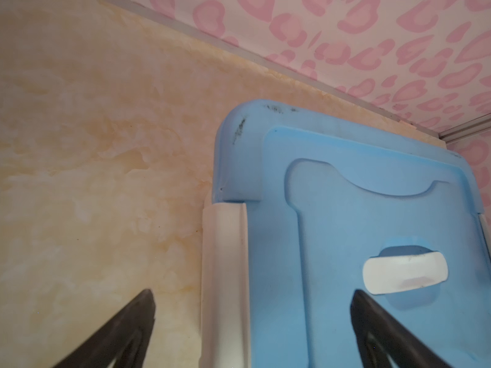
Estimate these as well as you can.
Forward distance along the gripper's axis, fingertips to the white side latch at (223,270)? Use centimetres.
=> 1.5 cm.
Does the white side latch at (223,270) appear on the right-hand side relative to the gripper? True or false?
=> False.
